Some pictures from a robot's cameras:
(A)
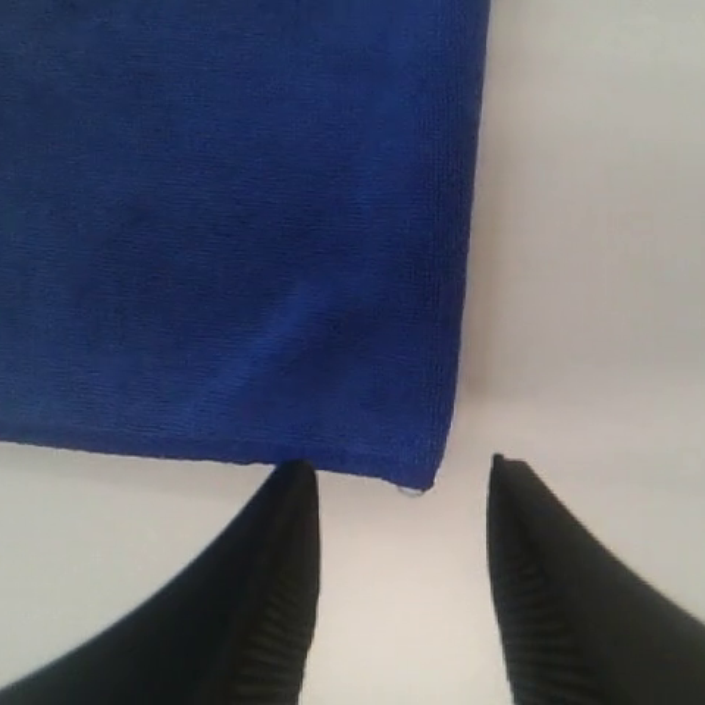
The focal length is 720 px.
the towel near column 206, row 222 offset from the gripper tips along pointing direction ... 9 cm
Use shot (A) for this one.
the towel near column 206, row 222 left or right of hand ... left
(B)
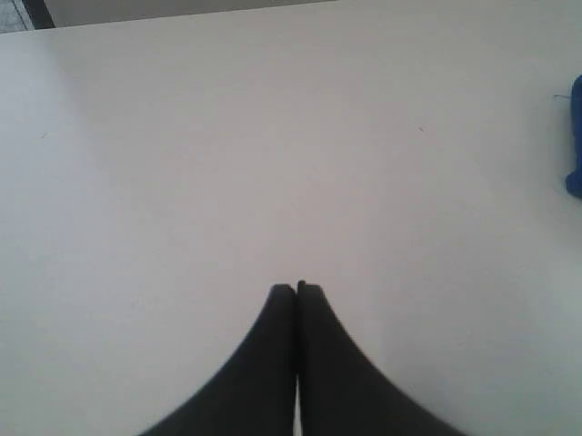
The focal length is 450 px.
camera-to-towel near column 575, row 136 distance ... 36 cm
